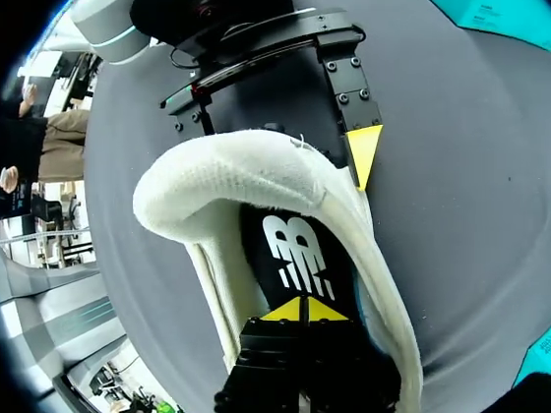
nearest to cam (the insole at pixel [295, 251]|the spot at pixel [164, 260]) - the insole at pixel [295, 251]
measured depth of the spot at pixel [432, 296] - 11.6 cm
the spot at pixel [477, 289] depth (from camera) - 9.9 cm
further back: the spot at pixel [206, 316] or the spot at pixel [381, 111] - the spot at pixel [206, 316]
